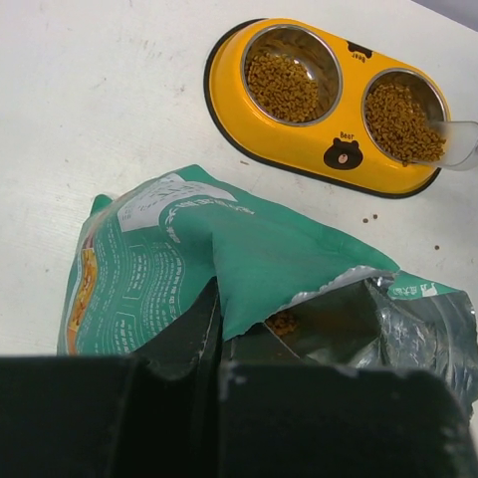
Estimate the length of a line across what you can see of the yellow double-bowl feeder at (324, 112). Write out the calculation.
Physical span ≈ 18.8 cm
Edges: (304, 174), (348, 41)
Apparent span = √((348 − 304)² + (174 − 41)²) = 140 px
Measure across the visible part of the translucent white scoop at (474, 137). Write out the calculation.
Physical span ≈ 5.6 cm
Edges: (474, 121), (474, 166)
Apparent span = 166 − 121 = 45 px
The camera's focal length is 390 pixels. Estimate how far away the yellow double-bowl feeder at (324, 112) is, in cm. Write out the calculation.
Distance = focal length × physical span / apparent span = 390 × 18.8 / 140 = 52.4 cm
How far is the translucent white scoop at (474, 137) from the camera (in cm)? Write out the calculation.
Distance = focal length × physical span / apparent span = 390 × 5.6 / 45 = 48.5 cm
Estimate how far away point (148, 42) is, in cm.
50.4
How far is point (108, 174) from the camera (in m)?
0.47
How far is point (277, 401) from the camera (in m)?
0.03
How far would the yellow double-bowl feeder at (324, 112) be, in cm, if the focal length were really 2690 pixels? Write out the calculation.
Distance = focal length × physical span / apparent span = 2690 × 18.8 / 140 = 361.2 cm
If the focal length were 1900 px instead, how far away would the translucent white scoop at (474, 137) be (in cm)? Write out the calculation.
Distance = focal length × physical span / apparent span = 1900 × 5.6 / 45 = 236.4 cm
